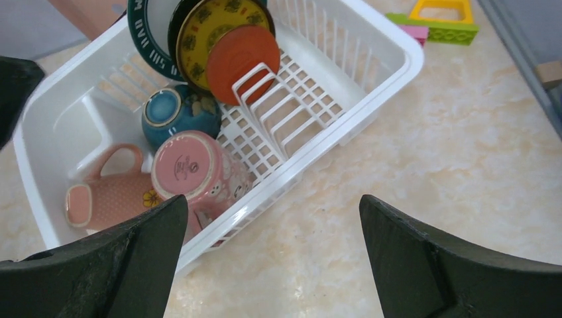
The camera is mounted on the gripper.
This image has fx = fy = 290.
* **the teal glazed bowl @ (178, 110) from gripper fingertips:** 29.5 centimeters.
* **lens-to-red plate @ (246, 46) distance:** 39.2 centimeters.
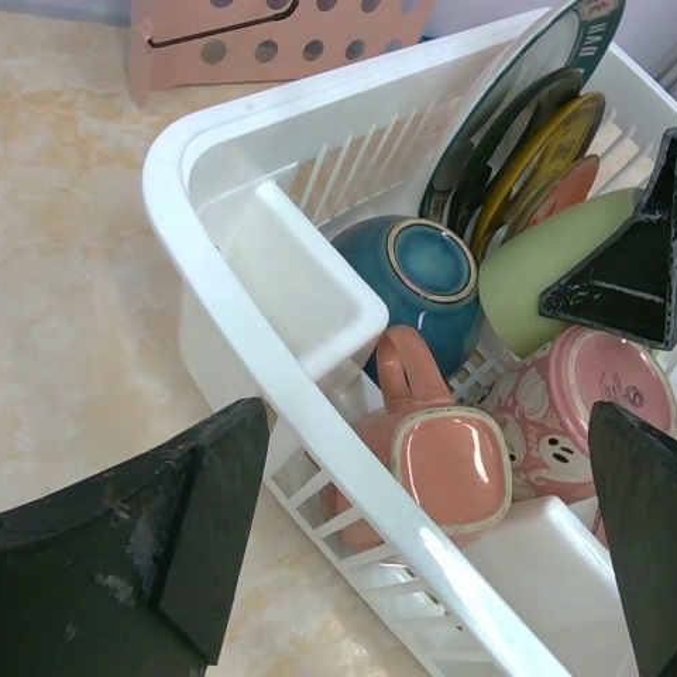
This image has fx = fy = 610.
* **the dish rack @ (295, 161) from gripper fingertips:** 20.6 centimeters.
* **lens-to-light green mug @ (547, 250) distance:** 34.8 centimeters.
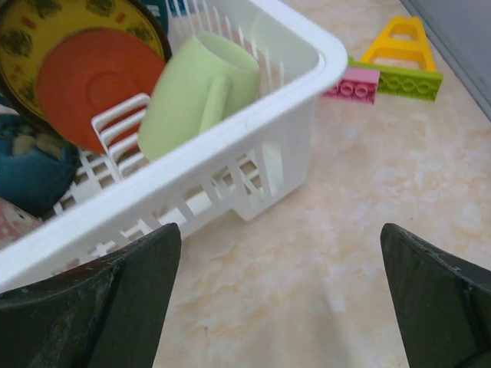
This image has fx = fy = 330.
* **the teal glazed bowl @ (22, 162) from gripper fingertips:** 27.4 centimeters.
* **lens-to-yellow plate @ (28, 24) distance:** 27.5 centimeters.
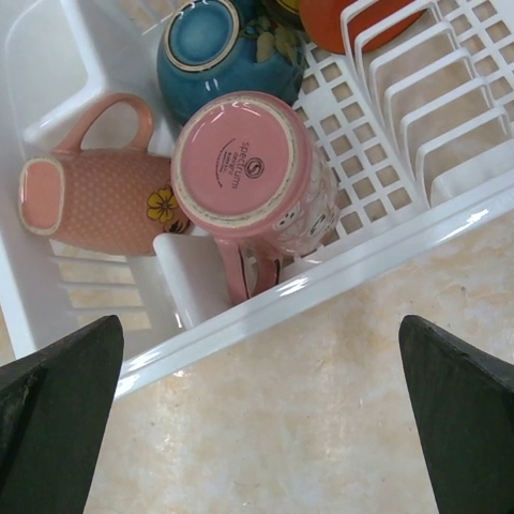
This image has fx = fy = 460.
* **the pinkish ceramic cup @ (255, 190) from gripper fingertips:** 12.5 centimeters.
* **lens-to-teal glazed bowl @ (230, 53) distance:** 32.7 centimeters.
